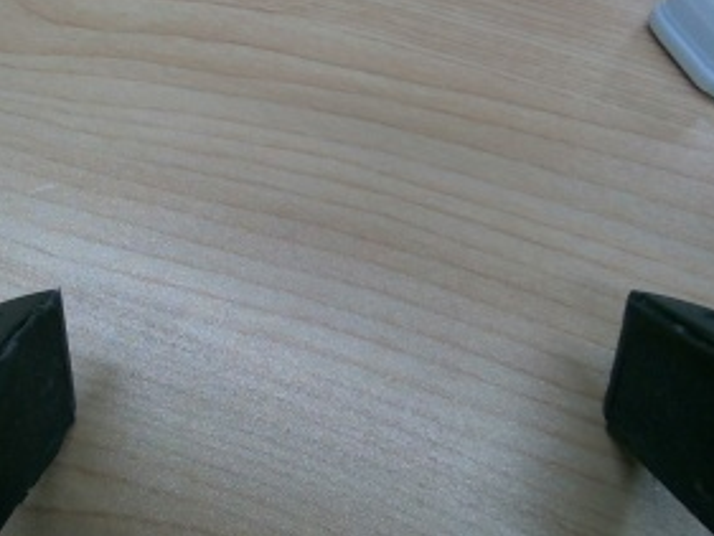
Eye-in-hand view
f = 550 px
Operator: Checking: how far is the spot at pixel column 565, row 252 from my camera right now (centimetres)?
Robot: Around 11.5 cm
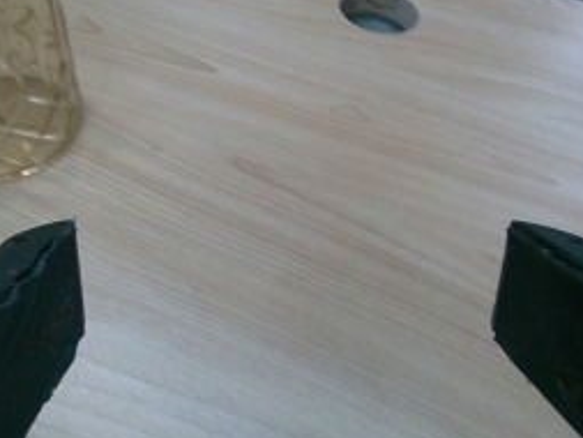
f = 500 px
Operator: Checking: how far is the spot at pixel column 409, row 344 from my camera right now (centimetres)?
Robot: Around 18.7 cm
